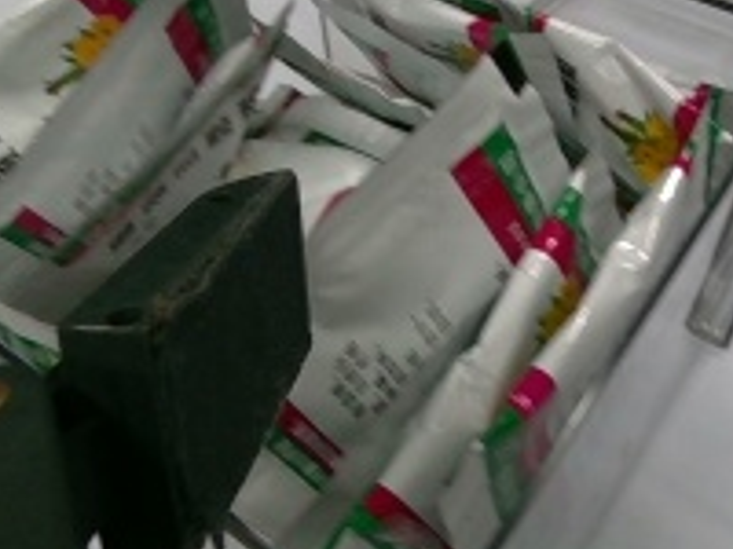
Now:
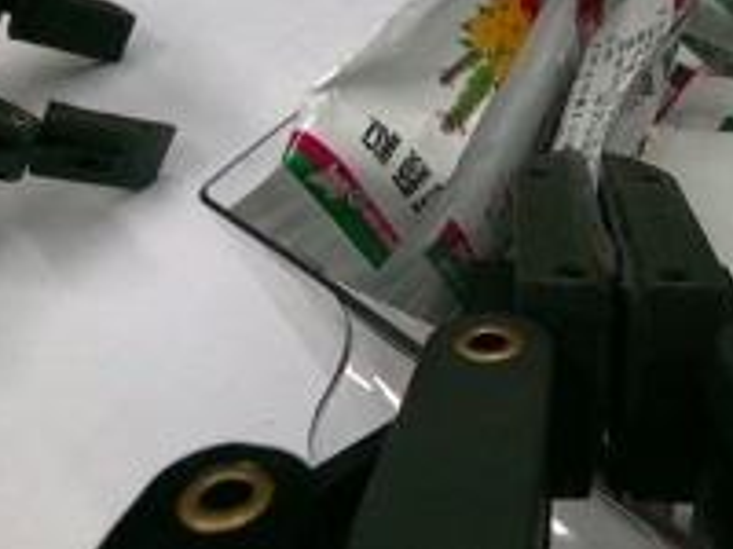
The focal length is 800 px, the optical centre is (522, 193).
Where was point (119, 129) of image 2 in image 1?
out of view
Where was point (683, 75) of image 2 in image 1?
[292, 98]
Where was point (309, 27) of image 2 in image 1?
hidden
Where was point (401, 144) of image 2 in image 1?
out of view
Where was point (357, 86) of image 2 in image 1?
out of view
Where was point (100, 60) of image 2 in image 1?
out of view
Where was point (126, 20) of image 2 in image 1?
out of view
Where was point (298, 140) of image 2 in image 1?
out of view
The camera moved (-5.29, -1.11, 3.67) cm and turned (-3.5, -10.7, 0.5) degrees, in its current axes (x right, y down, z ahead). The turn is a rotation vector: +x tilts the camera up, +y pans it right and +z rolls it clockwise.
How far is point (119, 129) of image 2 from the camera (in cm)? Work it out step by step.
Match in image 1: out of view, so can't triangulate
Depth by eye ≈ 25.1 cm
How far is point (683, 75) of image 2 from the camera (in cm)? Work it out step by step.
Match in image 1: (292, 98)
Lens distortion: small
With the camera's turn undone = (292, 98) rotated by (3.5, 10.7, -0.5) degrees = (445, 53)
Shift in x = 445 - 683 = -238 px
Pixels from centre = 445 - 522 = -77 px
Depth = (focal length · move right - pixels from centre · move ahead) / shift = (800 · (-5.29) - (-77) · 3.67) / (-238) = (-4232 - (-282.59)) / (-238) = -3949.41 / (-238) = 16.6 cm
